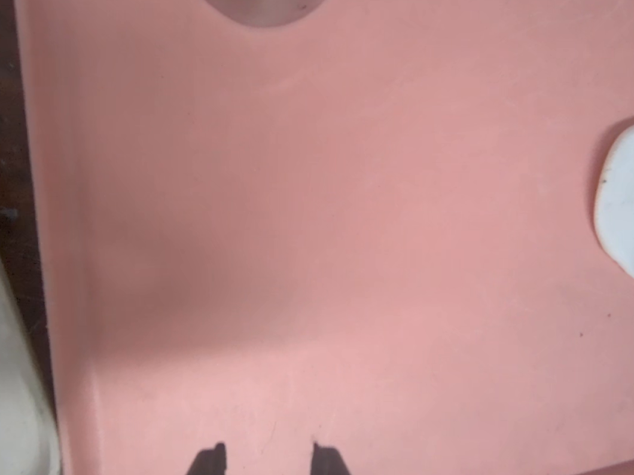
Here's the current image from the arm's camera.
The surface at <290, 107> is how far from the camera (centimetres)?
Approximately 14.1 centimetres.
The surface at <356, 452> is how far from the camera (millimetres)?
Approximately 163 millimetres.
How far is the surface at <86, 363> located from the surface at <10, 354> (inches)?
Approximately 0.9 inches.
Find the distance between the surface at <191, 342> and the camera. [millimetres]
Approximately 136 millimetres.
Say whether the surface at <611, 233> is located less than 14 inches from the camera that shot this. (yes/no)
Yes.
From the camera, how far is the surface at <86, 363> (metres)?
Approximately 0.123 metres.
